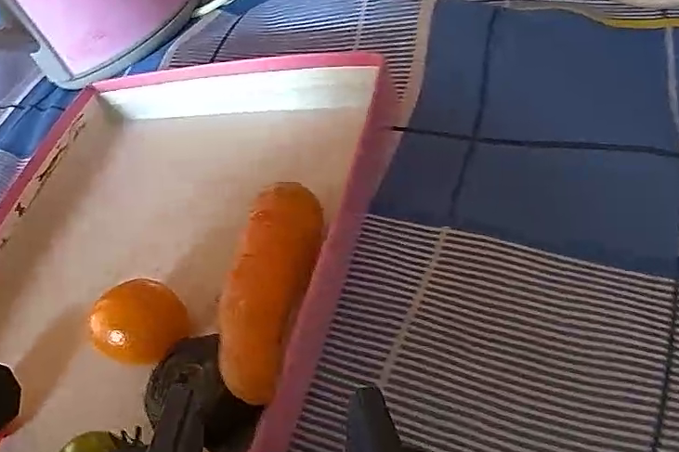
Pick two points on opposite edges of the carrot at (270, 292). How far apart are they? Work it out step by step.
Physical size ≈ 2.5 cm
Opposite edges: (226, 278), (298, 301)
Size in pixels = √((298 − 226)² + (301 − 278)²) = 76 px
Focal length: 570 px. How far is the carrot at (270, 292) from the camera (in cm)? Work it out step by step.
Distance from the camera = focal length × physical size / size in pixels = 570 × 2.5 / 76 = 18.8 cm
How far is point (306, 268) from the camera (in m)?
0.191
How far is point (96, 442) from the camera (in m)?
0.174
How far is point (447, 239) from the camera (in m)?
0.212
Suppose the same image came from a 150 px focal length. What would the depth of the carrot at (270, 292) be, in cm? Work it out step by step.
Distance from the camera = focal length × physical size / size in pixels = 150 × 2.5 / 76 = 4.9 cm
